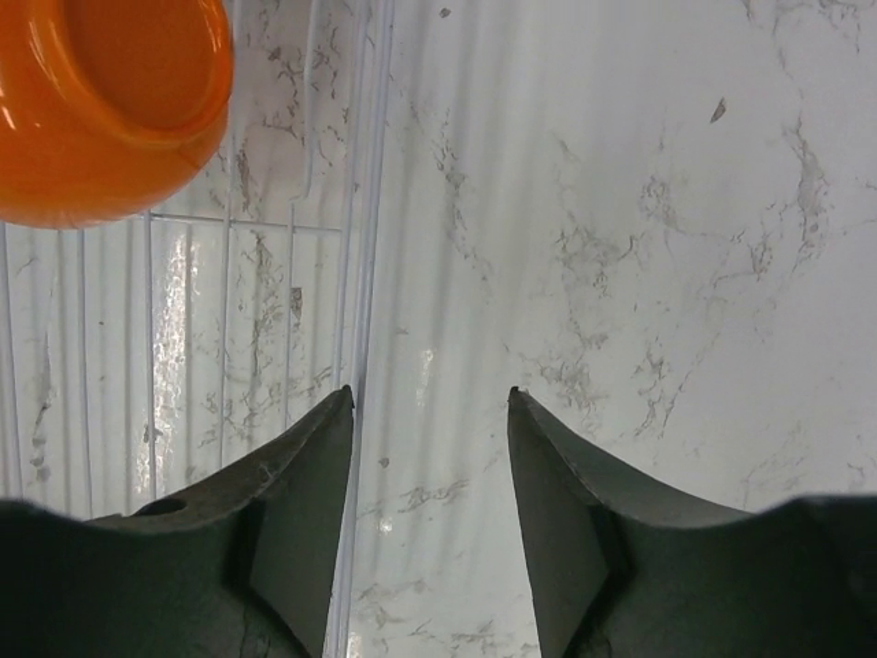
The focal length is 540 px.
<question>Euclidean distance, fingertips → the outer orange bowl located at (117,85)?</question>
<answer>11.7 centimetres</answer>
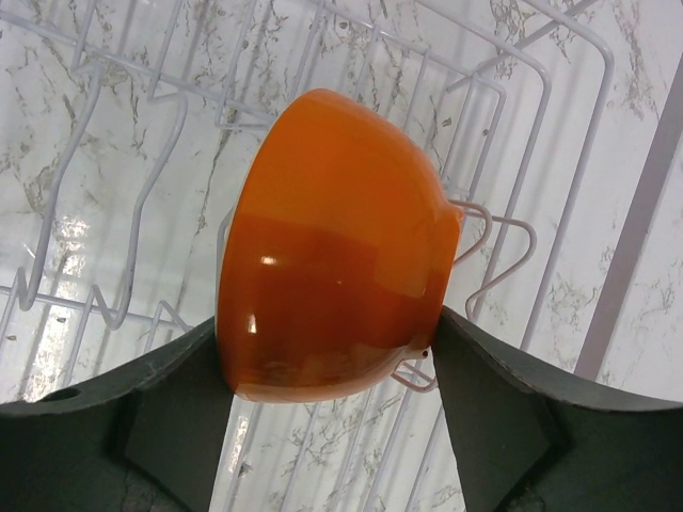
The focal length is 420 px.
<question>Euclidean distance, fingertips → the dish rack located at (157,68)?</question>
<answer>15.3 centimetres</answer>
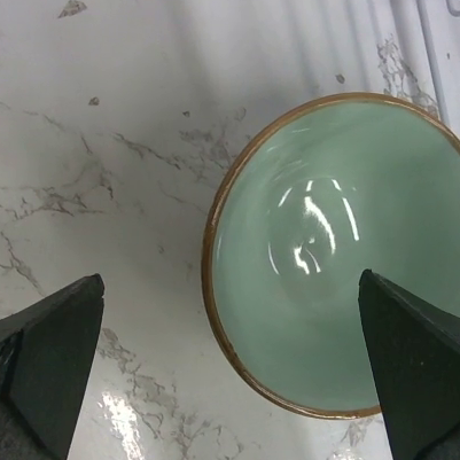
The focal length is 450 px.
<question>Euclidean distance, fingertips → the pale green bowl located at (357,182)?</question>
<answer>10.0 centimetres</answer>
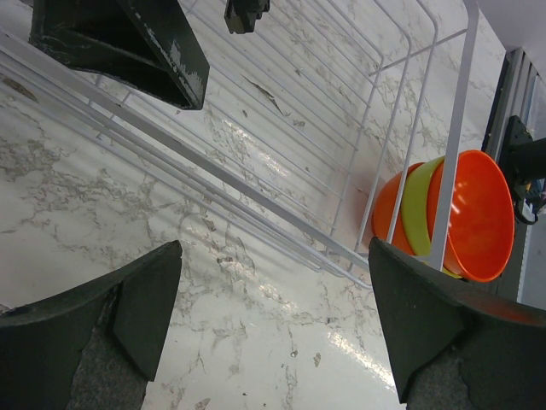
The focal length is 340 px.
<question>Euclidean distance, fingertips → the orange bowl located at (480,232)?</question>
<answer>25.7 centimetres</answer>
